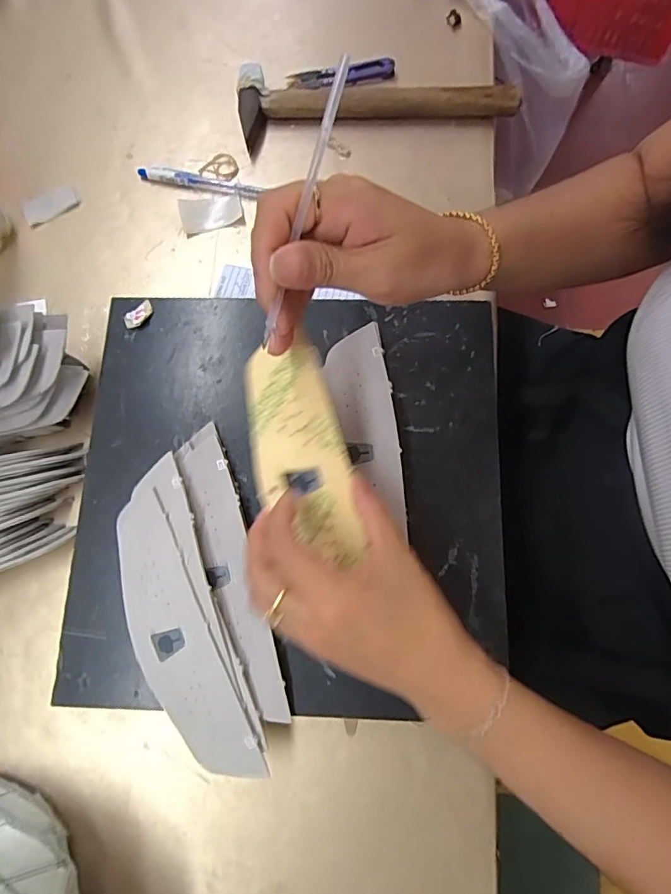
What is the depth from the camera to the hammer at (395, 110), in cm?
45.3
